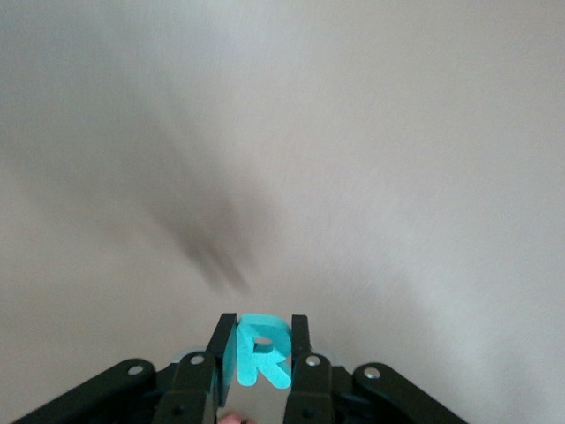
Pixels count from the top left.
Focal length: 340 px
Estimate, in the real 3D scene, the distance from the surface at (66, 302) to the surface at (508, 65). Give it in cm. 32.3 cm.
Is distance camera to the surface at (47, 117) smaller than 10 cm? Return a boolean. False
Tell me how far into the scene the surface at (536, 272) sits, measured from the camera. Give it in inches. 9.4 in.
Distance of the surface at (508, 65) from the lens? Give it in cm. 21.3 cm.
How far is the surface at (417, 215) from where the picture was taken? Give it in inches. 8.9 in.
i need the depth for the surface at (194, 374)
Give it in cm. 10.9 cm.
